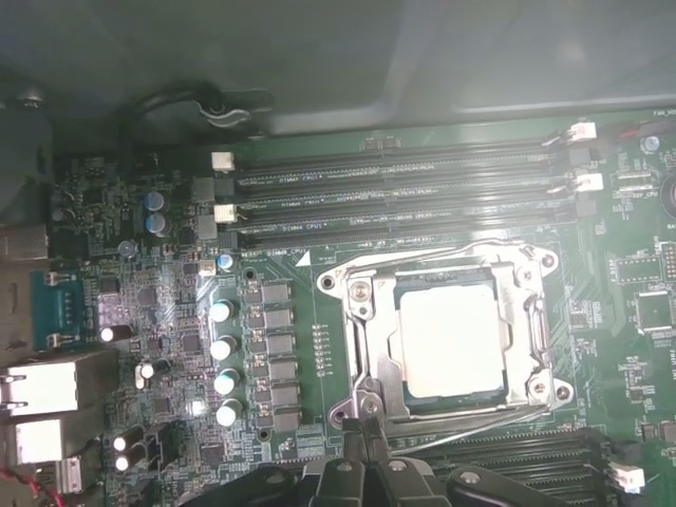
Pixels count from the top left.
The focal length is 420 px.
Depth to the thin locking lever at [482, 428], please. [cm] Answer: The camera sees the thin locking lever at [482, 428] at a depth of 17.2 centimeters.
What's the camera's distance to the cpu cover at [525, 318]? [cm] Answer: The z-distance from the camera to the cpu cover at [525, 318] is 17.1 centimeters.
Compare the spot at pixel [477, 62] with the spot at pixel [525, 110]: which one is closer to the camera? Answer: Between the spot at pixel [525, 110] and the spot at pixel [477, 62], the nearer to the camera turns out to be the spot at pixel [477, 62].
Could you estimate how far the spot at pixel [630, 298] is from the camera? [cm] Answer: The camera is separated from the spot at pixel [630, 298] by 17.9 centimeters.
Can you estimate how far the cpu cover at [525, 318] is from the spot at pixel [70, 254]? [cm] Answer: The distance separating the spot at pixel [70, 254] and the cpu cover at [525, 318] is roughly 18.5 centimeters.
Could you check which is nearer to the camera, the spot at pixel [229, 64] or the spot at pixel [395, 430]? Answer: In the comparison between the spot at pixel [229, 64] and the spot at pixel [395, 430], the closer to the camera is the spot at pixel [229, 64].
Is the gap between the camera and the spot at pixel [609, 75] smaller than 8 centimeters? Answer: No
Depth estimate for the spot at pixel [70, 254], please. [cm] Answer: The spot at pixel [70, 254] sits 16.3 centimeters from the camera.
